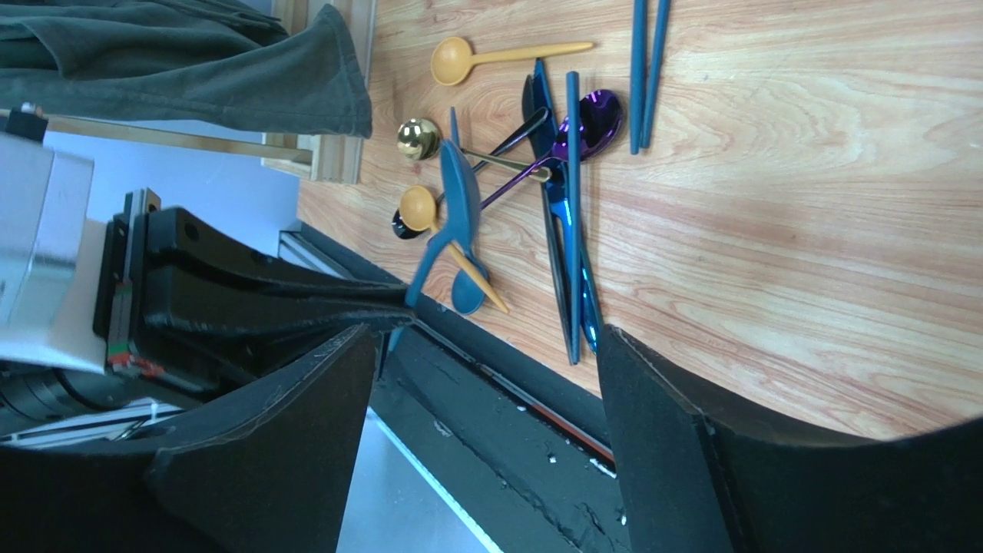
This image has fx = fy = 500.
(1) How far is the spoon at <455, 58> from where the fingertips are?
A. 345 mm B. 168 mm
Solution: A. 345 mm
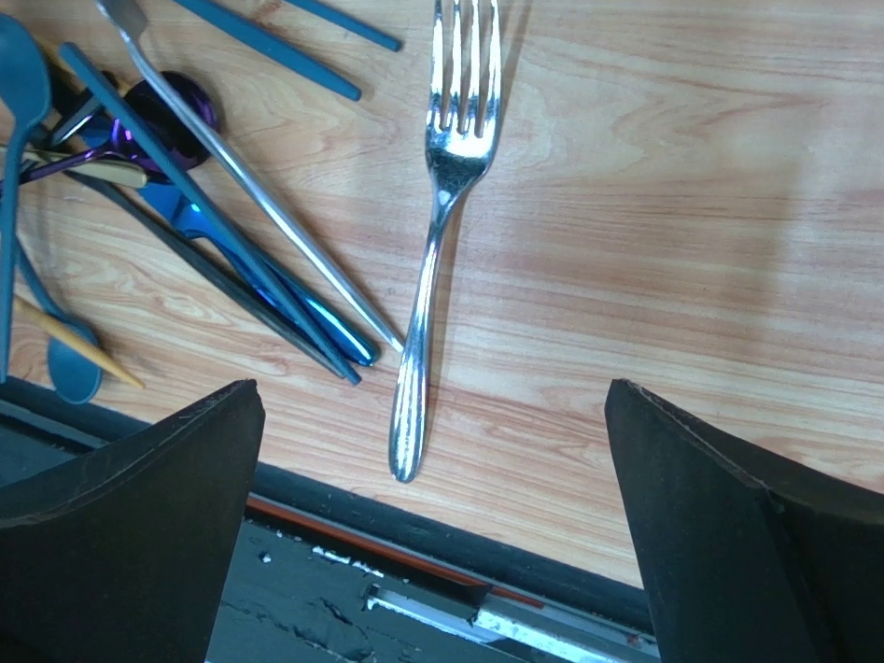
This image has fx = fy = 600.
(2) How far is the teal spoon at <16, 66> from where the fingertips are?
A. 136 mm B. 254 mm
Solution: B. 254 mm
